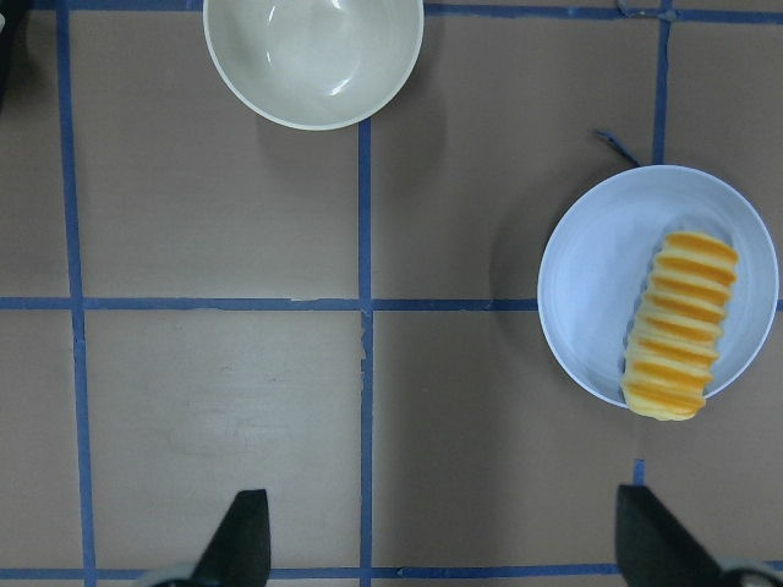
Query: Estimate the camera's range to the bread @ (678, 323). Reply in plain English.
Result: Approximately 43.6 centimeters.
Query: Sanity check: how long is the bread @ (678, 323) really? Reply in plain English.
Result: It's 14.8 centimeters long.
